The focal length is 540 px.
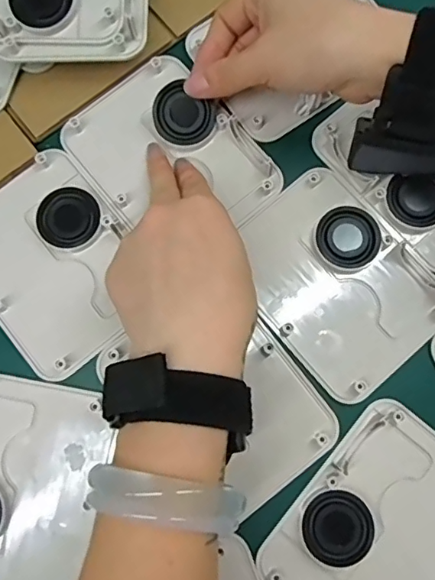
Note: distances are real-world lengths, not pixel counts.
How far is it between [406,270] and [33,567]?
276 mm

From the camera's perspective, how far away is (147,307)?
23.8 centimetres

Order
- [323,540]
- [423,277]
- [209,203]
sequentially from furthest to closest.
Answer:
[423,277]
[323,540]
[209,203]

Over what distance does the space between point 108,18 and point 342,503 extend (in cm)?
31.6

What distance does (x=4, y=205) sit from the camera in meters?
0.339

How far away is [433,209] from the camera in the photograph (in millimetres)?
331

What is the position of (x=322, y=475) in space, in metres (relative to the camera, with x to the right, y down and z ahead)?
(0.060, 0.106, 0.307)

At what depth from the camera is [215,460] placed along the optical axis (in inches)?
8.62

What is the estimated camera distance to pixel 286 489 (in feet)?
1.013

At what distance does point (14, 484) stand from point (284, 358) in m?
0.171

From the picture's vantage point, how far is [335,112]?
1.112 feet

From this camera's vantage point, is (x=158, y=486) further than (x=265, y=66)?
No

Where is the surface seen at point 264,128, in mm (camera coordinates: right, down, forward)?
(31, -105, 346)

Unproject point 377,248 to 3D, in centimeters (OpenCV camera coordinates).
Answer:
(9.8, -2.5, 32.7)

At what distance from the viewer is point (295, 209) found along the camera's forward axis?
0.338m

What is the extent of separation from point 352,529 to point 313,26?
269 millimetres

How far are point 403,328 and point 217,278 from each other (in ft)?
0.468

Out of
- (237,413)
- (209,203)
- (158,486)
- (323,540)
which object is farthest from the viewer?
(323,540)

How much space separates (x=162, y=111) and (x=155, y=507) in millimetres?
235

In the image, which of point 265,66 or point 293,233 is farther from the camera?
point 293,233

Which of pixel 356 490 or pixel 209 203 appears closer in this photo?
pixel 209 203

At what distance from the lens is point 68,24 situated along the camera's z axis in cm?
32.6

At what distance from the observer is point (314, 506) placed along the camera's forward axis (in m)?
0.302
